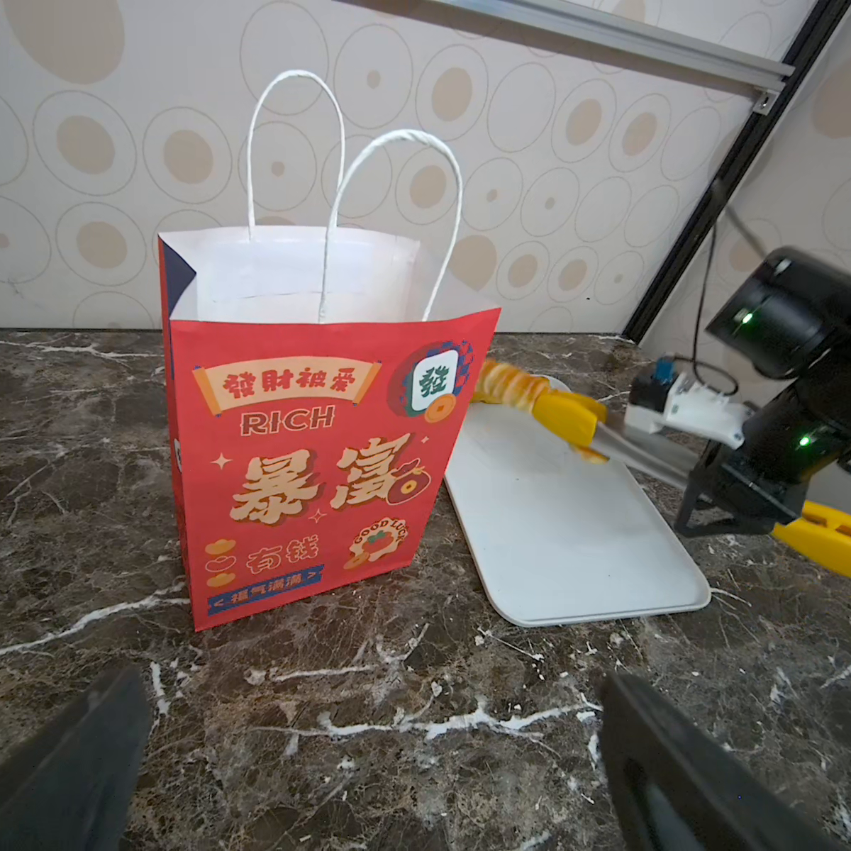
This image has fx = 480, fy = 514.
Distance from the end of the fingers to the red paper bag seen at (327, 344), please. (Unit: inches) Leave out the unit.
7.7
